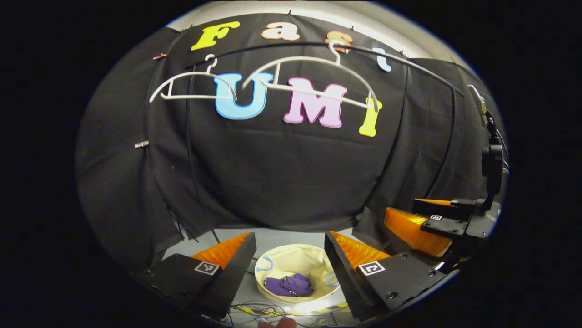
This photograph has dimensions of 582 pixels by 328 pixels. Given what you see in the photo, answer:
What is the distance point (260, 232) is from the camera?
46.03 inches

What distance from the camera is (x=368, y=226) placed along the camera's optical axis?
1.278 m

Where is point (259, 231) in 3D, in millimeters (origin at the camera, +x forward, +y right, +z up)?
(1182, -281, -674)

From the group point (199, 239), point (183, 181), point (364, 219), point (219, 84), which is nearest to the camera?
point (219, 84)

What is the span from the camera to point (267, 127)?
735 millimetres

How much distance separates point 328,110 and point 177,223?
4.835 feet

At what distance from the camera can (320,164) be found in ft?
2.870

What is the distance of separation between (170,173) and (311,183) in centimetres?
96.9

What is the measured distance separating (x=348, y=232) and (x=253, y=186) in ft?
4.152

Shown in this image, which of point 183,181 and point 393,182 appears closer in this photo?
point 183,181

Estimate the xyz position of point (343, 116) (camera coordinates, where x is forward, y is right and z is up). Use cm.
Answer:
(76.0, 30.6, 32.2)

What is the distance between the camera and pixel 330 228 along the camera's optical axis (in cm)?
135.8

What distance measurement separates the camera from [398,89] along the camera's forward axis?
2.437ft

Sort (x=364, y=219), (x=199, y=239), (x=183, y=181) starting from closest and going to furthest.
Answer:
(x=183, y=181)
(x=199, y=239)
(x=364, y=219)

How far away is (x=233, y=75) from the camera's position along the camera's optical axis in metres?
0.587

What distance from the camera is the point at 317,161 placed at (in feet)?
2.828

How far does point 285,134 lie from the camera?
764 mm

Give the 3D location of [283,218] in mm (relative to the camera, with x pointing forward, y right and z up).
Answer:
(1097, -58, -483)

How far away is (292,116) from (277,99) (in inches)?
5.32

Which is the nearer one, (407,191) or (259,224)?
(407,191)

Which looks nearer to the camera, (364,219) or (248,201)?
(248,201)

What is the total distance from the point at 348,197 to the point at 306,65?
3.661 ft

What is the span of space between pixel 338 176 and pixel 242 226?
0.918m
